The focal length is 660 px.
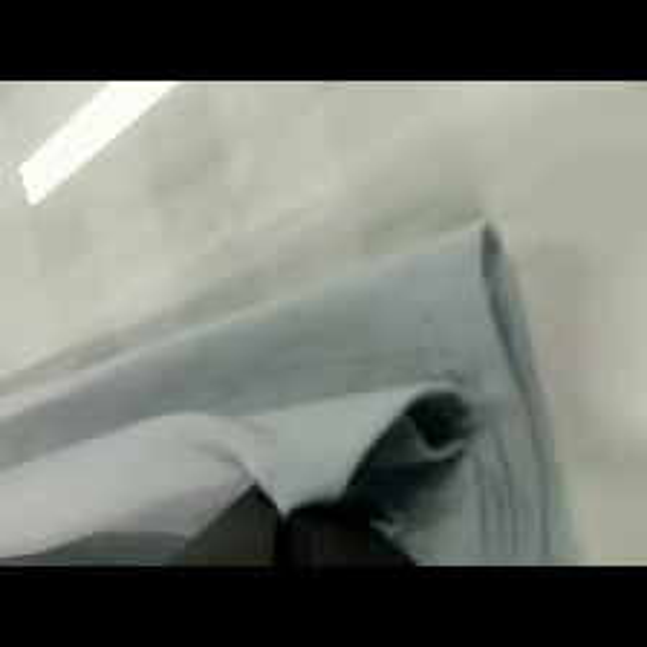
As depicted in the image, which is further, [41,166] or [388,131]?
[41,166]

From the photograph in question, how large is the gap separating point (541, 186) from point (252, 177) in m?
0.09

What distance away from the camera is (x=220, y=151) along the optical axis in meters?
0.22

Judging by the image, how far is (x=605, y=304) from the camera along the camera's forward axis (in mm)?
153

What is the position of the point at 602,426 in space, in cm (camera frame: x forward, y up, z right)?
(15.5, -1.5, 7.5)

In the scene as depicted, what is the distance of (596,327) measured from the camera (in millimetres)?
154

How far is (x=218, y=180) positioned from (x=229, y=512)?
0.12 m

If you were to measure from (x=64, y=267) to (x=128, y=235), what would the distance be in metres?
0.04

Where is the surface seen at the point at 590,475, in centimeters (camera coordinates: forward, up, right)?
(16.2, -2.8, 7.6)

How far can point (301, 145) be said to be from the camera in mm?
202

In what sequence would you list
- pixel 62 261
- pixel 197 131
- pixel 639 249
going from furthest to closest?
pixel 62 261, pixel 197 131, pixel 639 249

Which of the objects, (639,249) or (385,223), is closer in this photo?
(639,249)

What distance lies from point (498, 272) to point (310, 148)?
70 millimetres

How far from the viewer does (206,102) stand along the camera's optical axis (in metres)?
0.22

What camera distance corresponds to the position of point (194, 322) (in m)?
0.24

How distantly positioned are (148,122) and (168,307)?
68mm

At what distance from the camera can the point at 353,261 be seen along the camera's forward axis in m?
0.20

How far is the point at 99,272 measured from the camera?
0.27m

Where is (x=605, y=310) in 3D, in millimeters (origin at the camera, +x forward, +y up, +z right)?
(153, 12, 75)

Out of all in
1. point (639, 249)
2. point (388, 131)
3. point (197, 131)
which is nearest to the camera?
point (639, 249)

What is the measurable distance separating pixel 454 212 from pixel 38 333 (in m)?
0.20

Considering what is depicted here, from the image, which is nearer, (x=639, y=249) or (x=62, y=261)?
(x=639, y=249)

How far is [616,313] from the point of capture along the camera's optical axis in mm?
151
